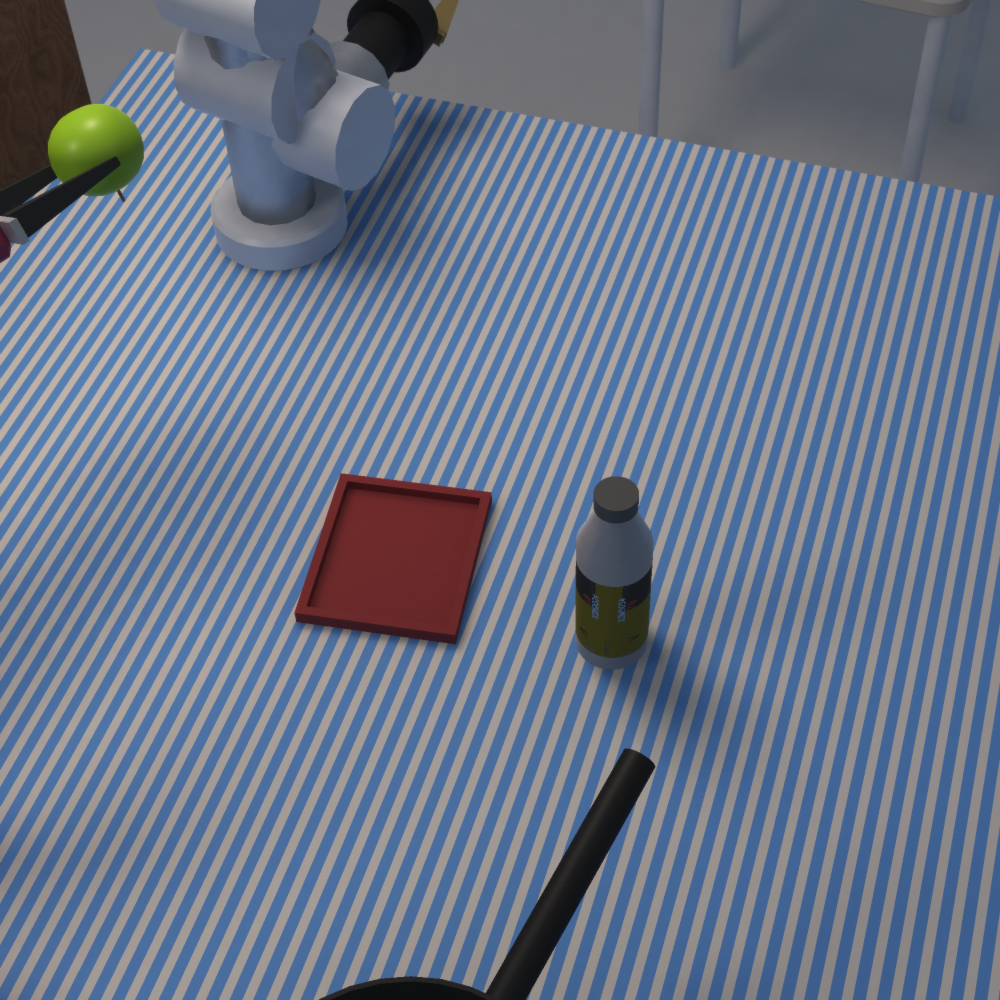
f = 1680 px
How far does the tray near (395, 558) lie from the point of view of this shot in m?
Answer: roughly 1.28 m
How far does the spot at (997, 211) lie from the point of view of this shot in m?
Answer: roughly 1.52 m
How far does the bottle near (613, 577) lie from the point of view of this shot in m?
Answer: roughly 1.13 m
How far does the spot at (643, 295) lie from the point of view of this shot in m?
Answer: roughly 1.47 m
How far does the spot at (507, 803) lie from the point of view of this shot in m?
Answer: roughly 1.15 m
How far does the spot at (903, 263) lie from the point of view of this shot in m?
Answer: roughly 1.48 m
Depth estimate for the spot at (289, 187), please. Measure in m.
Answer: roughly 1.46 m
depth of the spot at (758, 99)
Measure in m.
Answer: roughly 2.70 m
